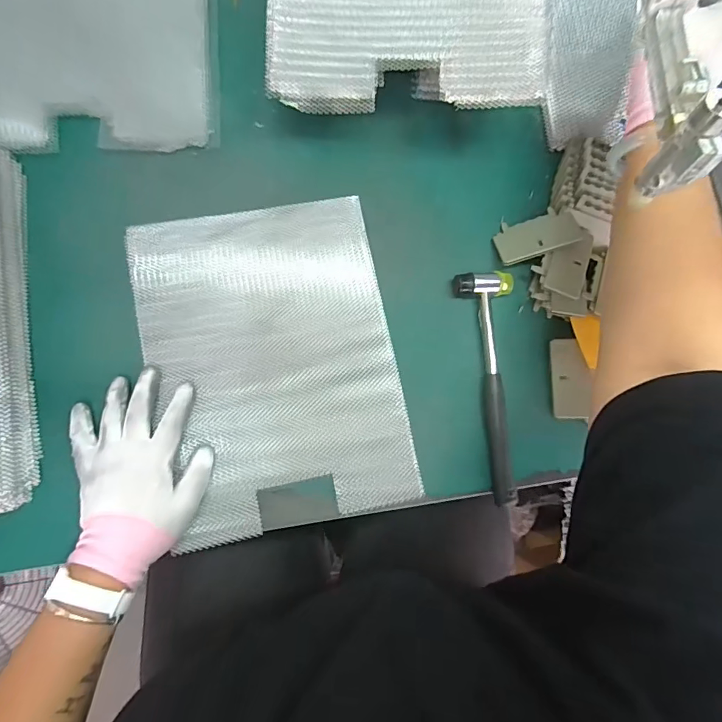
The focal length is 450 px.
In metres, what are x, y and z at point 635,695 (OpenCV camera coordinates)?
(0.115, 0.140, 0.189)

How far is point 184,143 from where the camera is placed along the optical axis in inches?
19.32

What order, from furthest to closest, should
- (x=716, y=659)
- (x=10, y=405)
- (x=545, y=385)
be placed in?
(x=545, y=385) > (x=10, y=405) > (x=716, y=659)

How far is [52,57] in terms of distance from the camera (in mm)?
468

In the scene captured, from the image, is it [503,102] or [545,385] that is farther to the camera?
[545,385]

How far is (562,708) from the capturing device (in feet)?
0.646

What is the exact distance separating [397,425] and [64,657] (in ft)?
1.078

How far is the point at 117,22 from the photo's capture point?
49.0 cm

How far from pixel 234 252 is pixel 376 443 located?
249mm

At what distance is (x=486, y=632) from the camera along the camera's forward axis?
0.255 m

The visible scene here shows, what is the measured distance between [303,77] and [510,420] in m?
0.396

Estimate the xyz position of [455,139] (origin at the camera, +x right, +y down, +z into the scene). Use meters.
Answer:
(0.110, -0.258, 0.524)

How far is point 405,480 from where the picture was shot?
1.495ft

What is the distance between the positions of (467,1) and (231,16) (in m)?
0.267

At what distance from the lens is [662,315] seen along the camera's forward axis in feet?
1.058

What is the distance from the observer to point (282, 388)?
1.538ft

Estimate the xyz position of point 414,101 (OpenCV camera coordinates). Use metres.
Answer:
(0.063, -0.304, 0.526)

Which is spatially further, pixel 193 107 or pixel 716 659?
pixel 193 107

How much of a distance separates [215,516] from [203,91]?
0.448 metres

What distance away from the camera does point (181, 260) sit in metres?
0.461

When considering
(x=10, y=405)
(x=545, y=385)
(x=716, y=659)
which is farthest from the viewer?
(x=545, y=385)

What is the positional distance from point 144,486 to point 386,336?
26.8 cm

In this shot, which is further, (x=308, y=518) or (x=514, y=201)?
(x=514, y=201)
